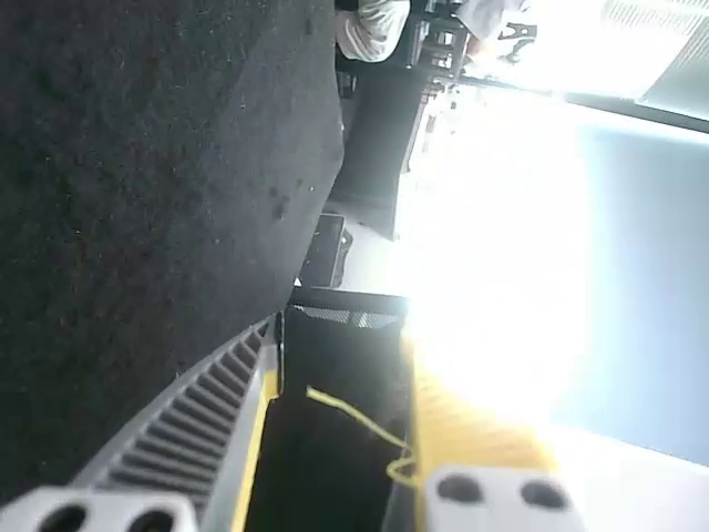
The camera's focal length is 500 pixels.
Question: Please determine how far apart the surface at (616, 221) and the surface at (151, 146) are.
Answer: 1772mm

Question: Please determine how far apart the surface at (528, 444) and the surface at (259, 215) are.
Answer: 330mm

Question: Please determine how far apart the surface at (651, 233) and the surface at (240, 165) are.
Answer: 1686mm

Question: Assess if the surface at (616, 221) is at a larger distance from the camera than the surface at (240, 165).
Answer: yes

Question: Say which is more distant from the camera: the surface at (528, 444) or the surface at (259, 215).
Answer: the surface at (259, 215)

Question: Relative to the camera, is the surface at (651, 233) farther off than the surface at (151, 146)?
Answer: yes

